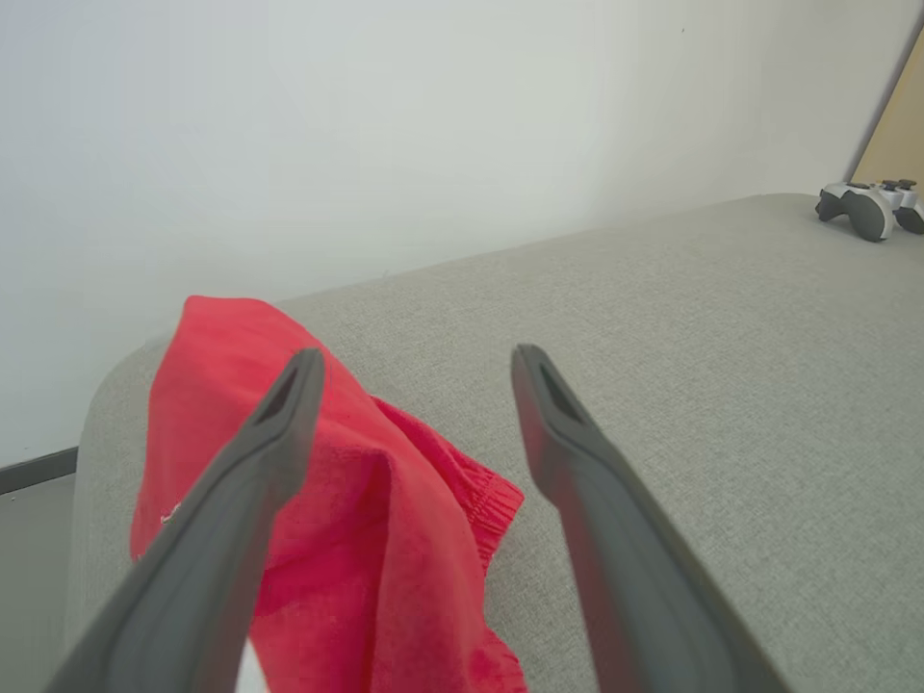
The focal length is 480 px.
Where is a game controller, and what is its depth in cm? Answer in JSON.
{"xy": [881, 205], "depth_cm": 51.4}
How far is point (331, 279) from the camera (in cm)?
71.6
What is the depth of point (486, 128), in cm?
68.2
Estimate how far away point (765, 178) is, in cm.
98.6
